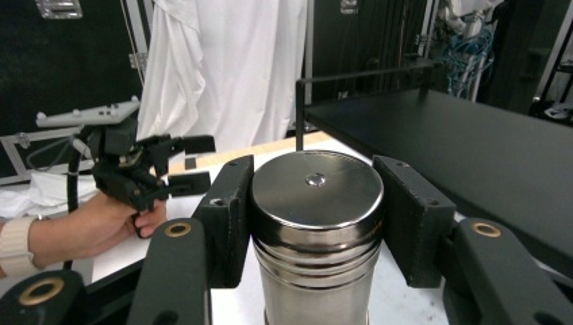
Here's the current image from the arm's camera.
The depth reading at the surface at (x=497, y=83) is 203 cm.
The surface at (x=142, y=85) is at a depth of 156 cm.
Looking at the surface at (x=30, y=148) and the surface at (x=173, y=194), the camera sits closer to the surface at (x=173, y=194).
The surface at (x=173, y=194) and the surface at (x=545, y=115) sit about 321 cm from each other.
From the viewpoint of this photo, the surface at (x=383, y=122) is 30 cm away.
